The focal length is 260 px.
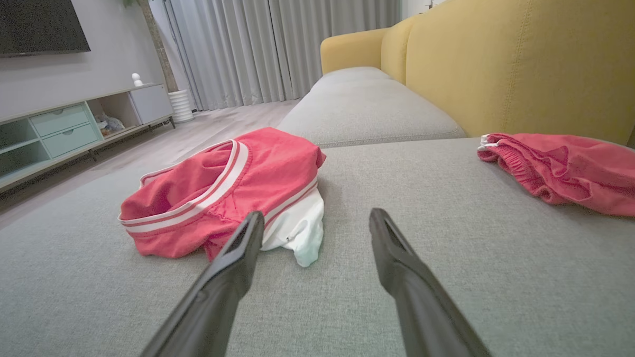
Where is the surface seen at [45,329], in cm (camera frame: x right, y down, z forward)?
(-24.5, 13.5, 20.8)

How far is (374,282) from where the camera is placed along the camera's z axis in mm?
203

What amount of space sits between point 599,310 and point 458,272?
90 millimetres

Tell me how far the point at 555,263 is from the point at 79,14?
139.96 inches

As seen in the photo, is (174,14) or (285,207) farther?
(174,14)

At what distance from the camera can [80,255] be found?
0.934 feet

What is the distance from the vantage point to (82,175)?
73.70 inches

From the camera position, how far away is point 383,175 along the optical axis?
0.349 meters

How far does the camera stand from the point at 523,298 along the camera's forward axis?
0.177 meters

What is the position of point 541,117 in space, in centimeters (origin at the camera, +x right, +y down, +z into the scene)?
(47.2, -12.9, 55.2)

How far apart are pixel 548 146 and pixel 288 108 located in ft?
10.412

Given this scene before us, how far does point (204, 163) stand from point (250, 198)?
0.209 ft

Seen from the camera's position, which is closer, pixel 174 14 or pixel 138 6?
pixel 138 6

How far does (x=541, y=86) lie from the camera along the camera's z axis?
53.0 centimetres

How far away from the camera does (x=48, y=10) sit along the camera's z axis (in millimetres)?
1985

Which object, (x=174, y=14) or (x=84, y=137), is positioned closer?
(x=84, y=137)

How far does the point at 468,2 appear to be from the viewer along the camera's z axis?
73.2 cm

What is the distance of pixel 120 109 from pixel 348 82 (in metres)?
2.310

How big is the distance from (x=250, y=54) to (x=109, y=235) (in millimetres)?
3882

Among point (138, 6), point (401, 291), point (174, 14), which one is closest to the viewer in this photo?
point (401, 291)

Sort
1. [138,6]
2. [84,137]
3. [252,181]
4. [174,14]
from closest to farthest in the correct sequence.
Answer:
1. [252,181]
2. [84,137]
3. [138,6]
4. [174,14]

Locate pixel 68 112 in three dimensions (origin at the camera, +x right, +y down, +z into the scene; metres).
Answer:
(-1.845, -0.494, 1.870)

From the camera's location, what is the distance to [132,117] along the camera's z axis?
8.292 ft
